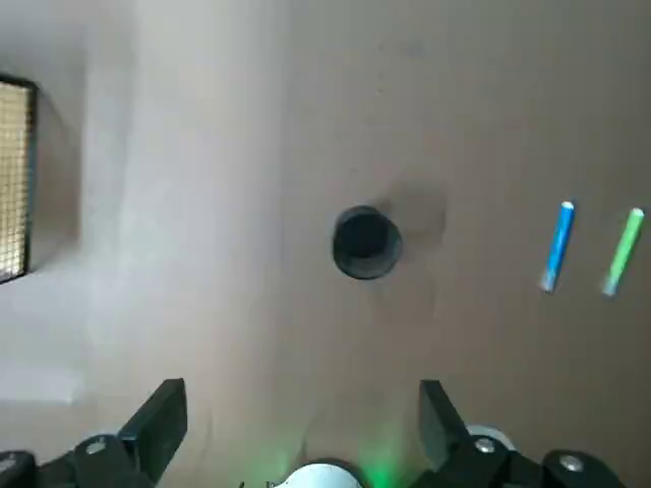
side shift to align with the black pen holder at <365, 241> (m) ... 0.065 to the right
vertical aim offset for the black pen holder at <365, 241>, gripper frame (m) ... 0.010 up
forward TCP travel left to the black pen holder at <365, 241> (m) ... 0.439
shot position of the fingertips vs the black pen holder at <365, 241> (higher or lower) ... lower
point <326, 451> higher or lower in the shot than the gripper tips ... lower
